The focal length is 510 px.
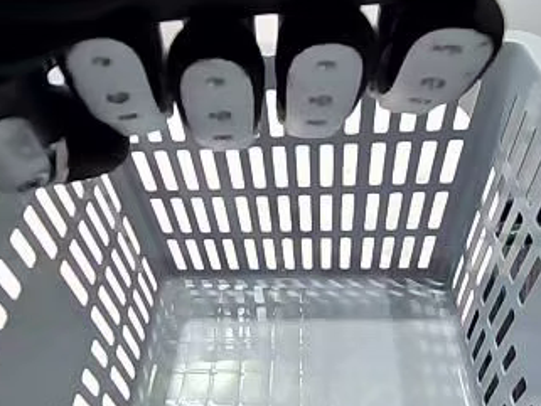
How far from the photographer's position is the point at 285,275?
1.318 feet

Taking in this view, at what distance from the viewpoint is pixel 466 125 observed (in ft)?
1.052

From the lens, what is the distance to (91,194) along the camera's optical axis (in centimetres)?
29.0

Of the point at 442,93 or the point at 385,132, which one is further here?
the point at 385,132

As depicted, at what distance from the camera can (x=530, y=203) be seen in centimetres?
24.5

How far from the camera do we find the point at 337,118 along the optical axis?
0.091 m

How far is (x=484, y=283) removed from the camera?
31.1 cm

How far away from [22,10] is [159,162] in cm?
28.8

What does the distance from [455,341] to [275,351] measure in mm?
119

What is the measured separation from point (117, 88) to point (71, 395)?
23.9 cm

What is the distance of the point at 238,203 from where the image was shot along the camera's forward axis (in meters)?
0.360

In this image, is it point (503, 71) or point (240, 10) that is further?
point (503, 71)

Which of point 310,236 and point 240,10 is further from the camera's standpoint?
point 310,236

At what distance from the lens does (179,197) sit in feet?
1.208

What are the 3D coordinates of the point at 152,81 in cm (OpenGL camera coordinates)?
(-1.8, 1.9, -7.7)

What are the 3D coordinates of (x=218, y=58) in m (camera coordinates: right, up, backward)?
(-0.007, 0.021, -0.072)

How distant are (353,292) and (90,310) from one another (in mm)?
191
